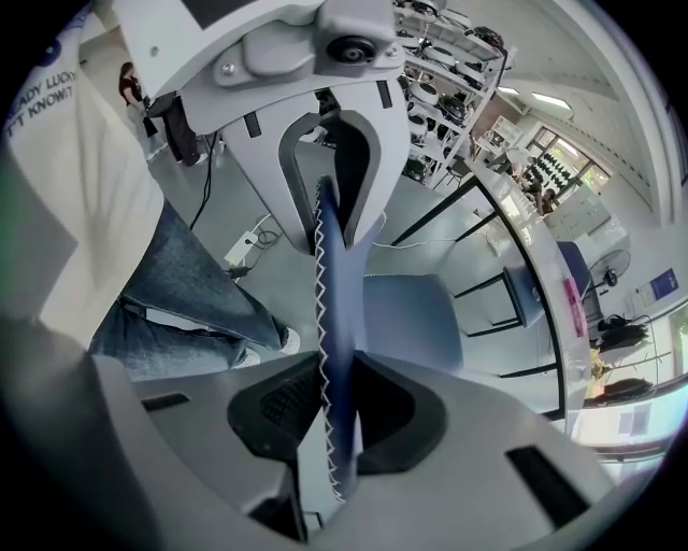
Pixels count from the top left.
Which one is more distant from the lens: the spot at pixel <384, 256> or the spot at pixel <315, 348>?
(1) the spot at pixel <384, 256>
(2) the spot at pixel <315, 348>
1
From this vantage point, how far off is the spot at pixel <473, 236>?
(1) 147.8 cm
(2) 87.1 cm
1
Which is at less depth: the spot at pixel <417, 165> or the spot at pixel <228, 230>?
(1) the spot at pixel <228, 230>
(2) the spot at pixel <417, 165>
1
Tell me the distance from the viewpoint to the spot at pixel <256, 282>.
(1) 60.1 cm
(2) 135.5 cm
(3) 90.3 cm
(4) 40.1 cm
3
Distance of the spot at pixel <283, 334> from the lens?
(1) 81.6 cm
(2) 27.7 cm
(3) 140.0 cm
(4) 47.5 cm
1
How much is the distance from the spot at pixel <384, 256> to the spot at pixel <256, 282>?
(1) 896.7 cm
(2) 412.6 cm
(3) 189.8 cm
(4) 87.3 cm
4
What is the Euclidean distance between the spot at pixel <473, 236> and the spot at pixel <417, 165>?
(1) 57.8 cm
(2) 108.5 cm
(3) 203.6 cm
2
